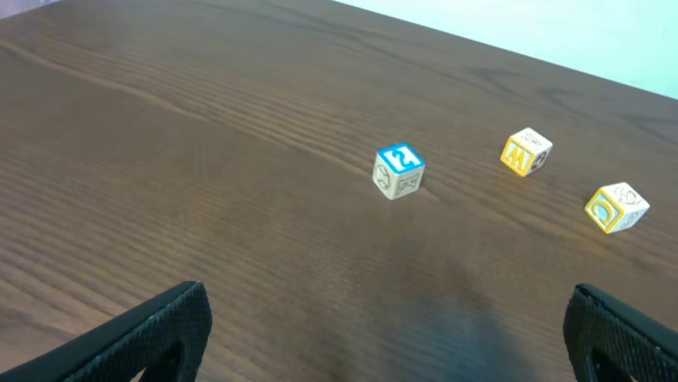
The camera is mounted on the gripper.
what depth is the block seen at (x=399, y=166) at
About 0.303 m.
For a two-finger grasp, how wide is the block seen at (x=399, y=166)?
About 0.045 m.
